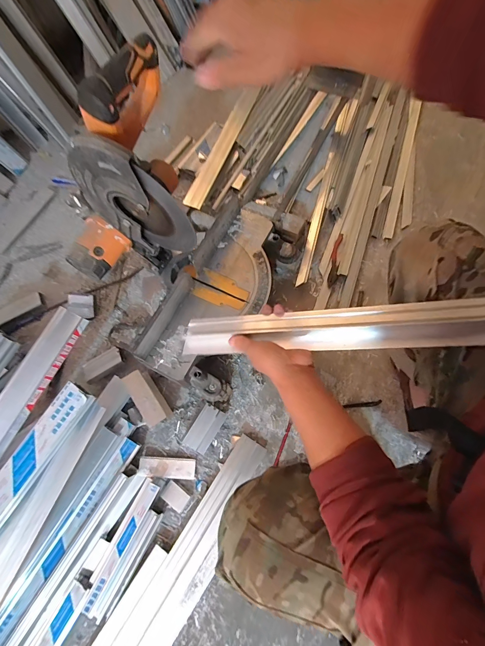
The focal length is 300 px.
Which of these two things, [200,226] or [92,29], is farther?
[92,29]

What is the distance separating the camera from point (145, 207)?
0.522 meters

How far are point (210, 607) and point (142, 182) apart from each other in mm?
853

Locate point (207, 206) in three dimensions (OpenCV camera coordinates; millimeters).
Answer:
(-115, -383, 1000)

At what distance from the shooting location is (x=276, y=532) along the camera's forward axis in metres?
0.327

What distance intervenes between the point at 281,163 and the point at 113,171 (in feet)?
2.382

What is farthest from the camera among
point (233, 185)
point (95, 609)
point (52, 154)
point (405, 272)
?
point (52, 154)

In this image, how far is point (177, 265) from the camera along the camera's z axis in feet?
2.553

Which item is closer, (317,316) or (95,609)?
(317,316)

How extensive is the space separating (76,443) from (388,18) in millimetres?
796

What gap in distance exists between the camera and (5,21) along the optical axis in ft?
3.001

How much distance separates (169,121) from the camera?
113.3 cm

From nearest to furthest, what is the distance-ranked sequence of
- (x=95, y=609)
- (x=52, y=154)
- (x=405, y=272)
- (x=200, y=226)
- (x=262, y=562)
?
(x=262, y=562)
(x=405, y=272)
(x=95, y=609)
(x=200, y=226)
(x=52, y=154)

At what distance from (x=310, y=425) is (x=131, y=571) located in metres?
0.619

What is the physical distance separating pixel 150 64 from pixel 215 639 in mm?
1089

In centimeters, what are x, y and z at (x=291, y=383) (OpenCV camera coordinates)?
(6.4, 7.9, 39.4)

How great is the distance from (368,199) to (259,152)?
41.3 cm

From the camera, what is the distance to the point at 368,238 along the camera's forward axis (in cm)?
92.7

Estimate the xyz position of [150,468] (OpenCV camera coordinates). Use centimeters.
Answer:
(-22.2, 35.1, 73.6)

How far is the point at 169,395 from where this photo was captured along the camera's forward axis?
0.812 metres

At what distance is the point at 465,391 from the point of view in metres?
0.431

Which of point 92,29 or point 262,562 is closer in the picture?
point 262,562

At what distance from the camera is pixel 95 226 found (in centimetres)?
66.9
